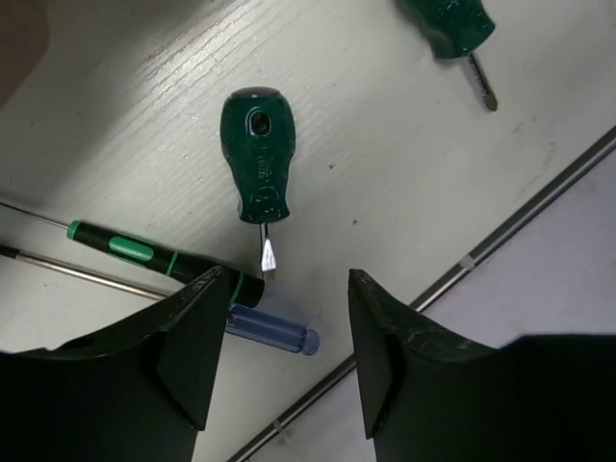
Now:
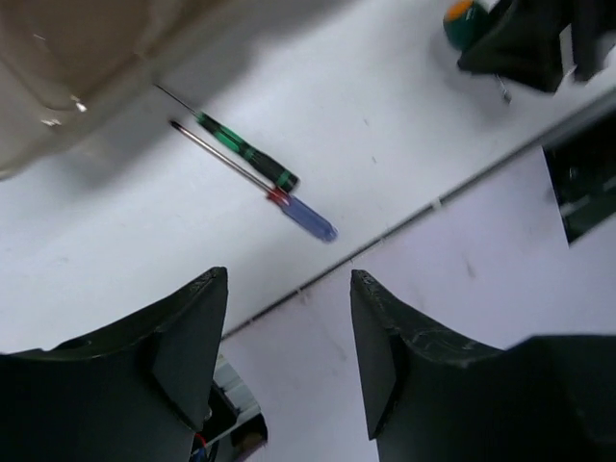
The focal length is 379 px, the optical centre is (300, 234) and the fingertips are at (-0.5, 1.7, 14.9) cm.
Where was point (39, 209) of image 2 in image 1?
out of view
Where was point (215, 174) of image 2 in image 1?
[99, 305]
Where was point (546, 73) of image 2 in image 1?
out of view
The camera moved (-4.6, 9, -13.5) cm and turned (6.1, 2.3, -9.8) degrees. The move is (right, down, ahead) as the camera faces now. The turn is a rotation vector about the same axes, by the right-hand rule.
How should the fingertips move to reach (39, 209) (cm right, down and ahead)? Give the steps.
In image 1: out of view, so can't triangulate
Depth ≈ 30.1 cm
Right of the camera ≈ -21.0 cm
Down from the camera ≈ -2.0 cm
Offset = (right, down, depth) − fingertips = (-21.0, -2.0, 30.1) − (-0.5, 1.7, 14.9) = (-20.5, -3.7, 15.2) cm
Is that point where the fingertips would close? no
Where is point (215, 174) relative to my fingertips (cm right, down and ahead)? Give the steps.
In image 1: (99, 305)
Lens distortion: small
Corrected for the turn = (99, 305) rotated by (-6.1, -2.3, 9.8) degrees = (61, 311)
Disparity in x = 61 − 215 = -154 px
Pixels from centre = 61 − 300 = -239 px
Depth = (focal length × move right − pixels from centre × move ahead) / disparity = (379 × (-4.6) − (-239) × (-13.5)) / (-154) = (-1743.4 − 3226.5) / (-154) = -4969.9 / (-154) = 32.3 cm
Right of the camera = (x − centre x) × depth / focal length = (215 − 300) × 32.3 / 379 = -7.2 cm
Down from the camera = (y − centre y) × depth / focal length = (174 − 234) × 32.3 / 379 = -5.1 cm
Offset = (right, down, depth) − fingertips = (-7.2, -5.1, 32.3) − (-0.5, 1.7, 14.9) = (-6.7, -6.8, 17.4) cm
Is that point where the fingertips would close? no
